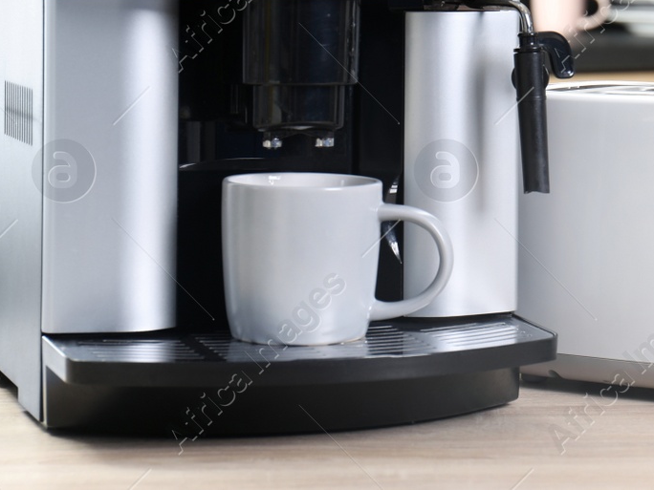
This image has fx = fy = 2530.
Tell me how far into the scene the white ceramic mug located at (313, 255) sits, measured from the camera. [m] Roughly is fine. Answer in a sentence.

The depth is 1.4 m.

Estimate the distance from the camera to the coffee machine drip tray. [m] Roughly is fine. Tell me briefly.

Somewhere near 1.4 m.

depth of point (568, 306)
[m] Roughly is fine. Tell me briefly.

Maybe 1.5 m.

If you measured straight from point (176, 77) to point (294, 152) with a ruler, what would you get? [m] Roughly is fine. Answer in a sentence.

They're about 0.1 m apart.

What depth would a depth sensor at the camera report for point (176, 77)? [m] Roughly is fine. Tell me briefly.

Maybe 1.5 m.

